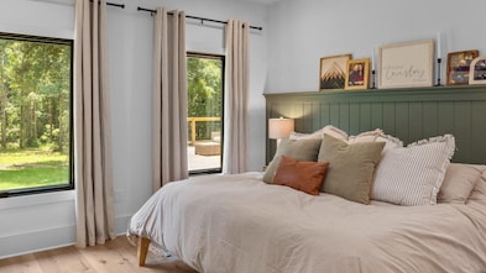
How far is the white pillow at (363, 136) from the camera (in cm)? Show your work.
Edge pixels: (348, 136), (383, 133)
Actual size ~ 31.8 cm
Size in pixels = sqrt((383 - 348)**2 + (136 - 133)**2) = 35 px
Focal length ~ 400 px
Depth = focal length * actual size / size in pixels = 400 * 31.8 / 35 = 363.4 cm
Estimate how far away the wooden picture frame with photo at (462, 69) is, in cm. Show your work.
Edge pixels: (462, 50), (462, 84)
Actual size ~ 28.3 cm
Size in pixels = 84 - 50 = 34 px
Depth = focal length * actual size / size in pixels = 400 * 28.3 / 34 = 332.9 cm
